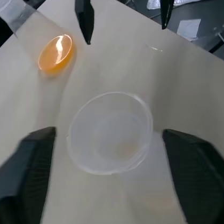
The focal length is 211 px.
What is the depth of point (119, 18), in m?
0.438
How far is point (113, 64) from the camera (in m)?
0.386
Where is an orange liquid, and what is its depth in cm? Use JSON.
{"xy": [55, 53], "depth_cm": 45.9}
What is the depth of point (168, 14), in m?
0.222
